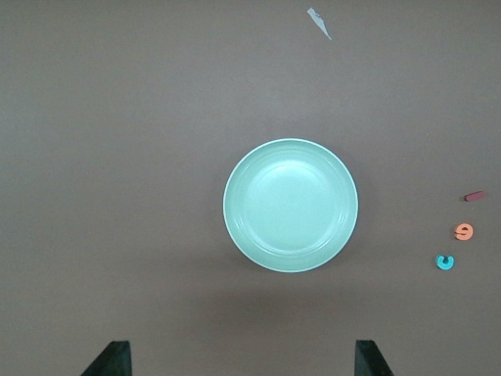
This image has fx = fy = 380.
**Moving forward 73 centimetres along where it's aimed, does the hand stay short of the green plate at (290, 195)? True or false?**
False.

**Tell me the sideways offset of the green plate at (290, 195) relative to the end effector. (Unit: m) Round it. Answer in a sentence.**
The left/right displacement of the green plate at (290, 195) relative to the tool tip is 0.04 metres to the right.

